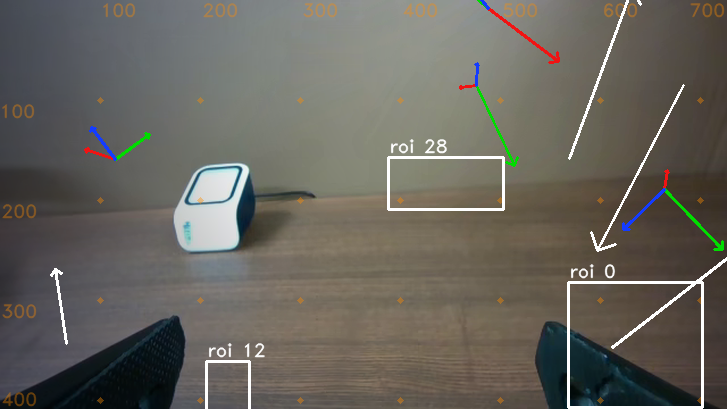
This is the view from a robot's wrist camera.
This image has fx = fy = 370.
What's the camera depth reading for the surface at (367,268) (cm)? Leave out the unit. 44.2
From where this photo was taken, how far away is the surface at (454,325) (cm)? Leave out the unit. 34.6
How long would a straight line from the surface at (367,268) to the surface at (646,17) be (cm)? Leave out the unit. 50.1
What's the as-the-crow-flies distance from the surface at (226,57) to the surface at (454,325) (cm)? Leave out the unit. 48.5
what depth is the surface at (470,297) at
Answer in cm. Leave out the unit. 38.0
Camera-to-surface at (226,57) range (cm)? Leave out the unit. 54.9
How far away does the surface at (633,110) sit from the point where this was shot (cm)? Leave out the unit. 54.7
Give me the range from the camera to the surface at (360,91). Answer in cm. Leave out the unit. 56.0
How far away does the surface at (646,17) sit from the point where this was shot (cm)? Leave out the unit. 49.0
